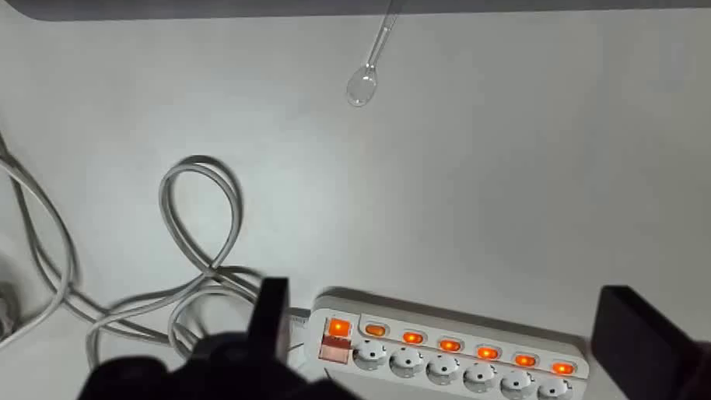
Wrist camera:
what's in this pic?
A wrist or gripper camera view of a pale surface with a white multi-socket power strip, a loosely looped cable and a clear plastic spoon.
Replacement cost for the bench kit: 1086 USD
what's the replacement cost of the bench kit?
The bench kit costs 1086 USD to replace.
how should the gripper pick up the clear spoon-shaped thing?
Gently, by its thin handle.
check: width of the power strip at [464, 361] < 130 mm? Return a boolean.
true
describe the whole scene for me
The camera looks down on a plain light-grey surface, with dark gripper parts showing along the bottom. A white power strip with glowing orange switches sits between them, and a grey cable loops across the left side. A clear spoon-like item lies near the top, by a dark edge.
